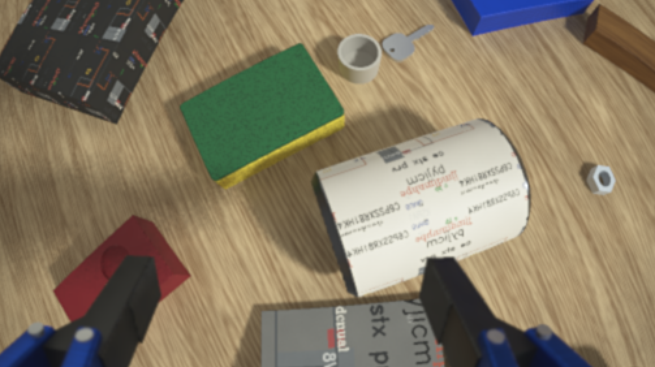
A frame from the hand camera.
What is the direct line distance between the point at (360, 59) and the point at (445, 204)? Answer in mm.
Around 145 mm
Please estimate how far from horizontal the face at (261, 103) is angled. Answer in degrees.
Around 0 deg
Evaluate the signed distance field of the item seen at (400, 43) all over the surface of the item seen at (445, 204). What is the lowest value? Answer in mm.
Around 77 mm
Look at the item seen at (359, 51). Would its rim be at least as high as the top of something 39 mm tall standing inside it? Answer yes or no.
No
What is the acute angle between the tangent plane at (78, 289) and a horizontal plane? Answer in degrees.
Around 0 deg
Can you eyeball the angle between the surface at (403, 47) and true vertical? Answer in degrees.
Around 89 deg
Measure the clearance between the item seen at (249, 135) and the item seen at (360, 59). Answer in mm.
Around 18 mm
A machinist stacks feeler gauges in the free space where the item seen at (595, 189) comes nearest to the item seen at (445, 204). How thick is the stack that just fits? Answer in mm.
Around 88 mm
